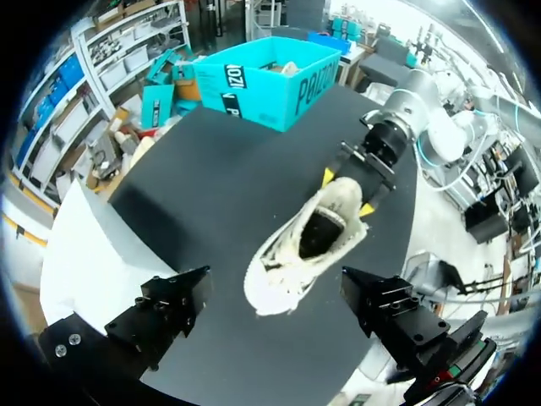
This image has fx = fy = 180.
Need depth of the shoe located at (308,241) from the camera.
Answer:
0.287 m.
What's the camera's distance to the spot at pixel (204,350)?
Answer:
0.212 m.
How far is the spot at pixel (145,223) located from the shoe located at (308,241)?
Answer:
0.317 m.
